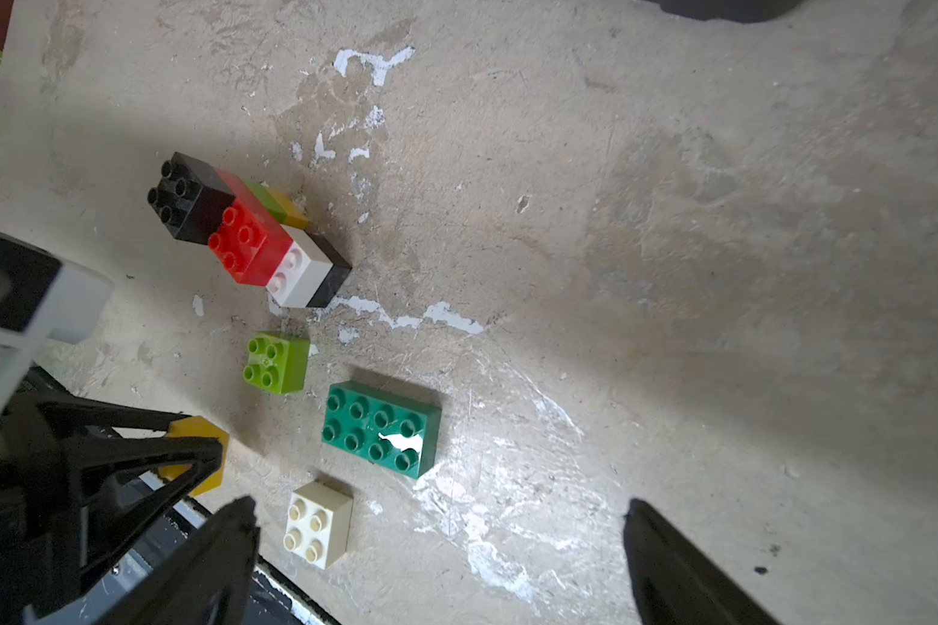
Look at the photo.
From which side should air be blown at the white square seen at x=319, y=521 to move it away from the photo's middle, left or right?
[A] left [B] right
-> B
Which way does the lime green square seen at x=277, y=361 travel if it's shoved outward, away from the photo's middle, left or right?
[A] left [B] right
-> A
